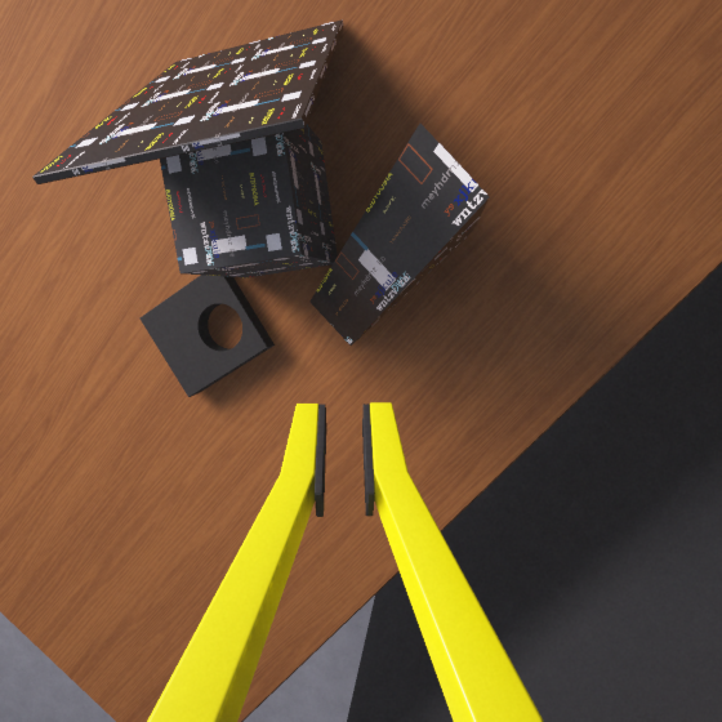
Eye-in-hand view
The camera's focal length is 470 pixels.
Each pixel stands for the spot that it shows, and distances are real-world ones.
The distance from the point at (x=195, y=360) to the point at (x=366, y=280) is 6.9 in.
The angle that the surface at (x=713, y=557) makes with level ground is 90 degrees.
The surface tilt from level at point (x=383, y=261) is 45 degrees.
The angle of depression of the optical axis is 77 degrees.
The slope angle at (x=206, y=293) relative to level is 0 degrees.
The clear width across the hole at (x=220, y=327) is 1.6 in.
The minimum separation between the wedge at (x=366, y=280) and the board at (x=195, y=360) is 1.9 in.
